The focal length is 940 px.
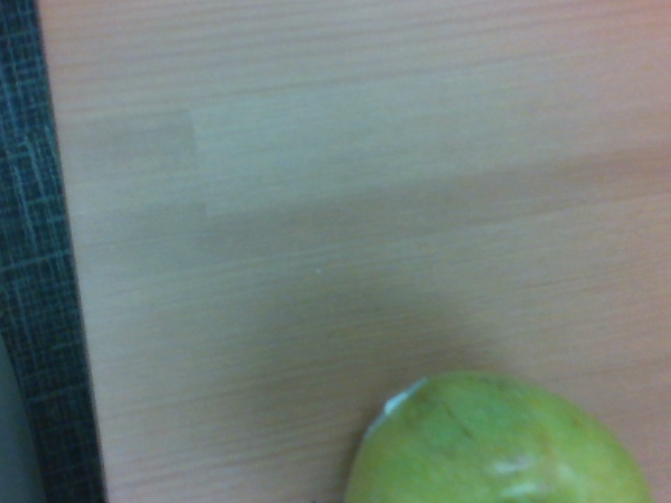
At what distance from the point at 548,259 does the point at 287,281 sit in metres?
0.070

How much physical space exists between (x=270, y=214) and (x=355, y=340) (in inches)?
1.57

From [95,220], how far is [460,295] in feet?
0.321

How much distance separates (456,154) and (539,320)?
4.9 centimetres

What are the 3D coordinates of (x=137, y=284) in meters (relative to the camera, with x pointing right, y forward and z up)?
(-0.051, 0.243, -0.009)

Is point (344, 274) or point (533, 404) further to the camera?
point (344, 274)

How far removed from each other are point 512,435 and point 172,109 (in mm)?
120

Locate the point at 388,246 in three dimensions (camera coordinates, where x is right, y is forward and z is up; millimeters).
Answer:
(14, 252, 1)

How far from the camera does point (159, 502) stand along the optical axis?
24.2 centimetres

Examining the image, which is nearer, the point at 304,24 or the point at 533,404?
the point at 533,404

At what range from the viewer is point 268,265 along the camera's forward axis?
0.813ft

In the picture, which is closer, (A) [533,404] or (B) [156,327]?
(A) [533,404]

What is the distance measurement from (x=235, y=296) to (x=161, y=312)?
0.020m

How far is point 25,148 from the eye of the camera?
0.599m

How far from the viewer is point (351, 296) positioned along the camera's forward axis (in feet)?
0.820

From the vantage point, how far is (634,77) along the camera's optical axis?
26.1 cm

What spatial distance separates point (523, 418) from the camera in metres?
0.195

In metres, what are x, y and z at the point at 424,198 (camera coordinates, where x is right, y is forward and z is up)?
(0.024, 0.254, 0.014)

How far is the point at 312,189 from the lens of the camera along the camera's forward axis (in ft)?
0.820

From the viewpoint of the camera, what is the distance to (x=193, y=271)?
24.5cm

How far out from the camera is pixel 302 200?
0.250 m
